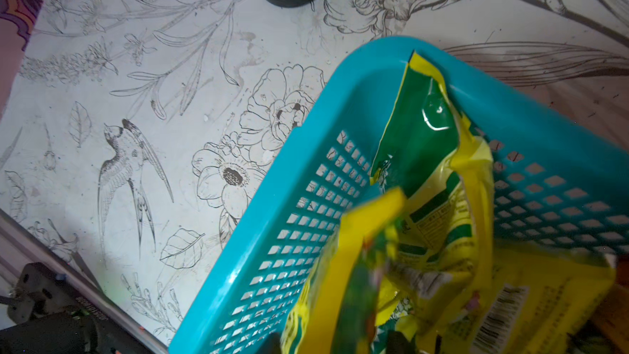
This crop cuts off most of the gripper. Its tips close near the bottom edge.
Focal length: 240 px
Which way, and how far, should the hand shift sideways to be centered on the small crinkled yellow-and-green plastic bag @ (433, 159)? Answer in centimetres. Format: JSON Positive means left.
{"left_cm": -4.9}
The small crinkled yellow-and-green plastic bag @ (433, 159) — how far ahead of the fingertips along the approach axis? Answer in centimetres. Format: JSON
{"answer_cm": 5.9}
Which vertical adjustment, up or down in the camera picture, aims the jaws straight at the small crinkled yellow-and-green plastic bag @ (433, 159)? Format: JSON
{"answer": "up"}
